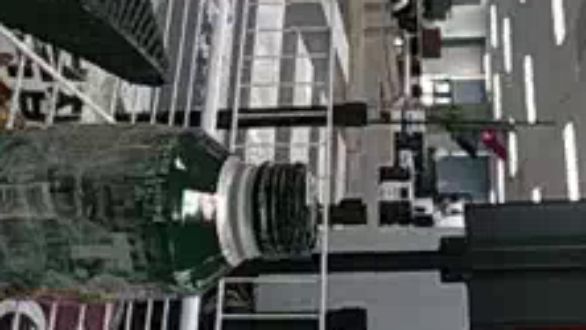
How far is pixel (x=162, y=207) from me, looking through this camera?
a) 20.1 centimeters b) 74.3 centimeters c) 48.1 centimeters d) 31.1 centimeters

a

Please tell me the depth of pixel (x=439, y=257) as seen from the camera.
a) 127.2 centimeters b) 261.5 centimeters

a

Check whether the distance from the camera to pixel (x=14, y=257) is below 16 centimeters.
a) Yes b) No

b

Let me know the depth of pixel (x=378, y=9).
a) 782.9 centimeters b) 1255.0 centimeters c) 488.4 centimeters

a

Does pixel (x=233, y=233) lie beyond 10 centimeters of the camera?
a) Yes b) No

a

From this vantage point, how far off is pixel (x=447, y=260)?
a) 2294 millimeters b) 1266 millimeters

b

